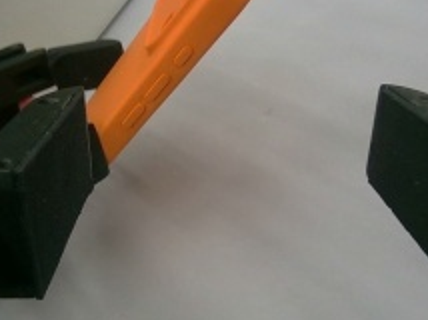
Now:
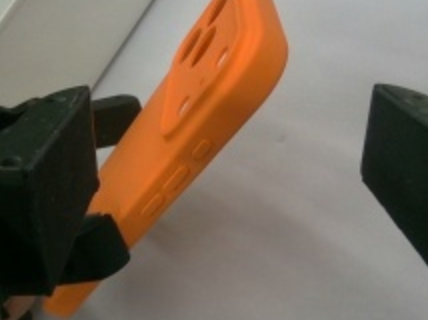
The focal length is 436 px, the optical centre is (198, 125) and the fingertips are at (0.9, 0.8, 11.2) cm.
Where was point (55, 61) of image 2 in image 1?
[54, 17]
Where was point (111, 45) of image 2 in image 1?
[109, 7]
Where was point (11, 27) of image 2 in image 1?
out of view
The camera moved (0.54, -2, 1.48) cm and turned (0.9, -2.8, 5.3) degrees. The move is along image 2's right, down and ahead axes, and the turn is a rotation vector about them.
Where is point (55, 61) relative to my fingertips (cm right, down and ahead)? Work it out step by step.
Same point in image 1: (54, 17)
Lens distortion: small
Corrected for the turn = (54, 17) rotated by (-0.9, 2.8, -5.3) degrees = (69, 38)
Disparity in y = 38 - 61 = -23 px
Pixels from centre = 38 - 125 = -87 px
Depth = (focal length * move down - pixels from centre * move ahead) / disparity = (436 * (-2) - (-87) * 1.48) / (-23) = (-872 - (-128.76)) / (-23) = -743.24 / (-23) = 32.3 cm
Right of the camera = (x - centre x) * depth / focal length = (55 - 198) * 32.3 / 436 = -10.6 cm
Down from the camera = (y - centre y) * depth / focal length = (61 - 125) * 32.3 / 436 = -4.7 cm
From the fingertips = (right, down, depth) - fingertips = (-10.6, -4.7, 32.3) - (0.9, 0.8, 11.2) = (-11.5, -5.5, 21.1) cm
Would closing now pinch that exact spot? no
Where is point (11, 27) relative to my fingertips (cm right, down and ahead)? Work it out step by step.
Same point in image 1: out of view, so can't triangulate
Depth: about 29.1 cm
Right of the camera = (x - centre x) * depth / focal length = (11 - 198) * 29.1 / 436 = -12.5 cm
Down from the camera = (y - centre y) * depth / focal length = (27 - 125) * 29.1 / 436 = -6.5 cm
From the fingertips = (right, down, depth) - fingertips = (-12.5, -6.5, 29.1) - (0.9, 0.8, 11.2) = (-13.4, -7.3, 17.9) cm
Would closing now pinch that exact spot? no
